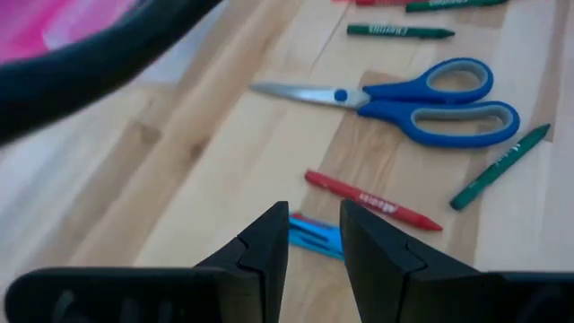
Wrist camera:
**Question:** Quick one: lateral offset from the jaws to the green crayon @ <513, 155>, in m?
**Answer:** 0.130 meters to the right

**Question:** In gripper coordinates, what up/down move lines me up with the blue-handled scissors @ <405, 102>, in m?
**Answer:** 0.025 meters up

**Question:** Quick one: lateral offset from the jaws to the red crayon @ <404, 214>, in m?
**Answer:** 0.059 meters to the right

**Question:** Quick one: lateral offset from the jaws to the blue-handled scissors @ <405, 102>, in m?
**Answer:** 0.075 meters to the right

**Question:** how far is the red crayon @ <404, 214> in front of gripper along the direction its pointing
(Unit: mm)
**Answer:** 57 millimeters

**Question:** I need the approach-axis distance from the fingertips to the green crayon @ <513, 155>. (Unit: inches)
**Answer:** 2.9 inches

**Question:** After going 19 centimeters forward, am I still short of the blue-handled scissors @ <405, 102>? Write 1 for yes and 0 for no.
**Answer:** 0

